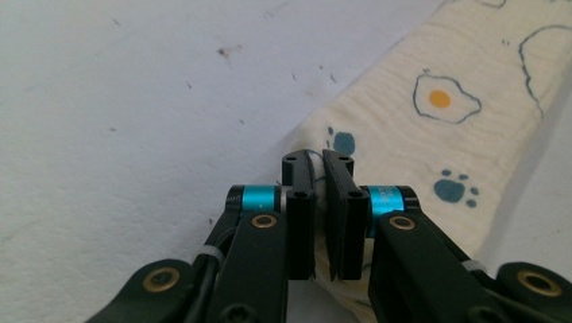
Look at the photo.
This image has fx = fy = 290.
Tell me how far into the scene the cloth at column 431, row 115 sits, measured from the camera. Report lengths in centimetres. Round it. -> 13 cm
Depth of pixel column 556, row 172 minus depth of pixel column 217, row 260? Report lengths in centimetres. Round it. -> 8 cm
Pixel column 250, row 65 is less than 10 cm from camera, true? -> no
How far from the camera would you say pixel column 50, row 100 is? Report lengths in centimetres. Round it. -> 13 cm
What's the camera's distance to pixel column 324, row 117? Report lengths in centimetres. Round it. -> 13 cm
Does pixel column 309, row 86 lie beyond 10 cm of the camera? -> yes
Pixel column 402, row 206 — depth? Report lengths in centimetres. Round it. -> 8 cm
